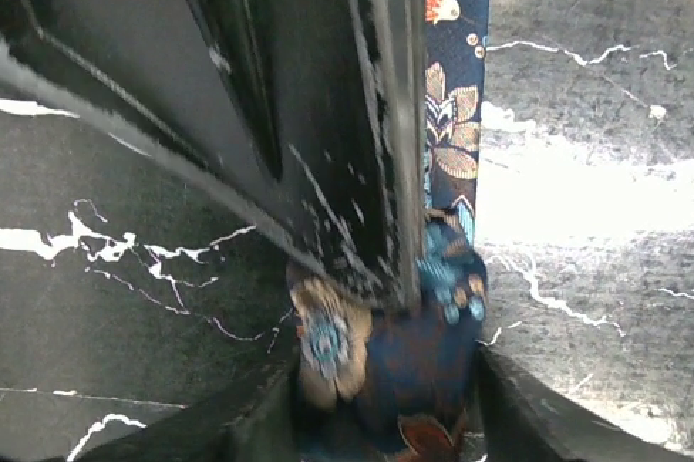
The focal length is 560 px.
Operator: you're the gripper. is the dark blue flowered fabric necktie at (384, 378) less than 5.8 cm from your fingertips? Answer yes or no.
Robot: yes
